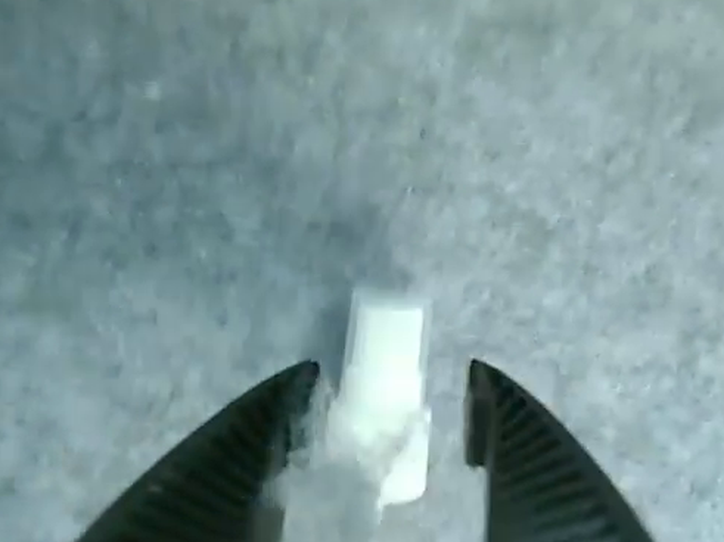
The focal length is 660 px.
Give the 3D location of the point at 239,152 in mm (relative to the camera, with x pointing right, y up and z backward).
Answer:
(-26, 26, -144)

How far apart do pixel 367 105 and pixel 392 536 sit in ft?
0.33

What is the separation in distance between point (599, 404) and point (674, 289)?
33 mm

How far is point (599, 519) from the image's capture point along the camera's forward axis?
0.09 m

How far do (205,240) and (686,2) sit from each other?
120 mm

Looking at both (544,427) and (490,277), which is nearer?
(544,427)

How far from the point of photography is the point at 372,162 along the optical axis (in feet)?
0.48

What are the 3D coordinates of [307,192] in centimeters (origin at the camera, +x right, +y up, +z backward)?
(-1.2, 1.7, -14.6)

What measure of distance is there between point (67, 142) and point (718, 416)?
0.530ft

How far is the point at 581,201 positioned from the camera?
0.496 ft

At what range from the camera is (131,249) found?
144mm

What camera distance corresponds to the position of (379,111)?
0.14 meters

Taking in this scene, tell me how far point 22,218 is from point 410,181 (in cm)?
8.2

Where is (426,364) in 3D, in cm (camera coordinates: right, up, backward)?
(1.5, -2.2, -15.2)

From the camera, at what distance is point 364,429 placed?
13.9 cm

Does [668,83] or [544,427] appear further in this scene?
[668,83]

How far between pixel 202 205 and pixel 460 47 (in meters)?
0.07

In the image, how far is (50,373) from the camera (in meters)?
0.15

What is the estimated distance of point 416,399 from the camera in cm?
14.1

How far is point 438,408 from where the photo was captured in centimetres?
15.3
